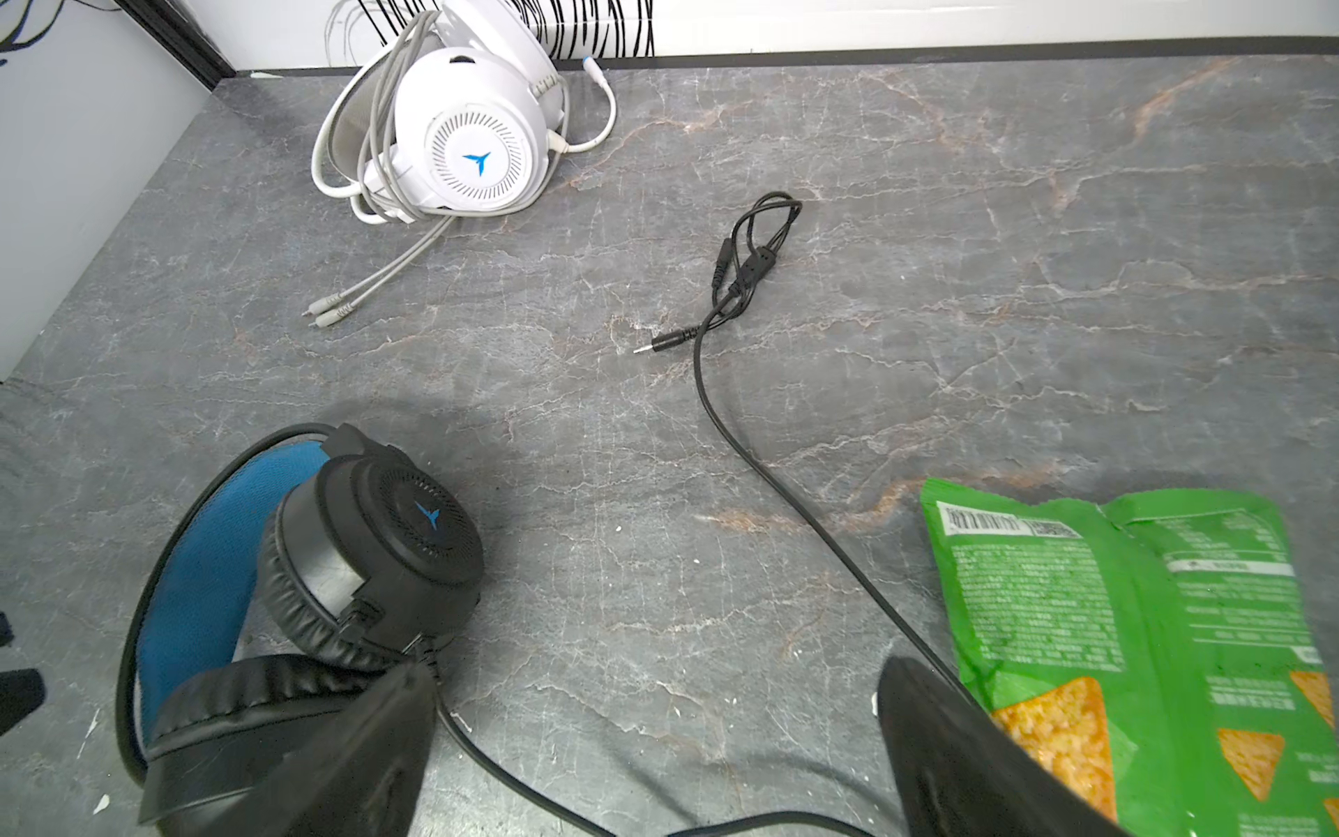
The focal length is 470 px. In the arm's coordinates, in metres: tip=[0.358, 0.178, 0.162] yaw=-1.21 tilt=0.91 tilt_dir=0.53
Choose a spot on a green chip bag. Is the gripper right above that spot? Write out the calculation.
Green chip bag: pixel (1130, 616)
Going straight down, the gripper lands at: (716, 657)
Error right in the image ≈ 0.154 m
Error up in the image ≈ 0.014 m
Image right, in the arm's axes = (cos(yaw), sin(yaw)) = (cos(-1.21), sin(-1.21)) = (0.353, -0.936)
Image up, in the arm's axes = (-sin(yaw), cos(yaw)) = (0.936, 0.353)
Move = error right × image right + error up × image up = 0.154 × (0.353, -0.936) + 0.014 × (0.936, 0.353) = (0.067, -0.139) m
Target = tip + move = (0.358, 0.178) + (0.067, -0.139) = (0.425, 0.039) m
Length of the move = √(0.067² + (-0.139)²) = 0.154 m
Lined up (within 0.02 m)? 0.154 ≥ 0.02, so no
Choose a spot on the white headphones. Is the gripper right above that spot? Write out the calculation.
White headphones: pixel (464, 138)
Going straight down, the gripper lands at: (716, 657)
Error right in the image ≈ -0.138 m
Error up in the image ≈ 0.288 m
Image right, in the arm's axes = (cos(yaw), sin(yaw)) = (cos(-1.21), sin(-1.21)) = (0.353, -0.936)
Image up, in the arm's axes = (-sin(yaw), cos(yaw)) = (0.936, 0.353)
Move = error right × image right + error up × image up = -0.138 × (0.353, -0.936) + 0.288 × (0.936, 0.353) = (0.221, 0.231) m
Target = tip + move = (0.358, 0.178) + (0.221, 0.231) = (0.579, 0.409) m
Length of the move = √(0.221² + 0.231²) = 0.320 m
Lined up (within 0.02 m)? 0.320 ≥ 0.02, so no
